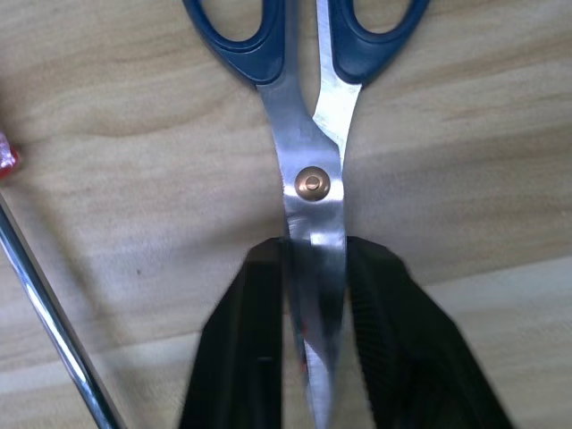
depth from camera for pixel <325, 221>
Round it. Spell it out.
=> ten centimetres
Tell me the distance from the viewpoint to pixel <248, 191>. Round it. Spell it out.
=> eleven centimetres
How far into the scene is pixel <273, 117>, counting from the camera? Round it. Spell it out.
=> ten centimetres
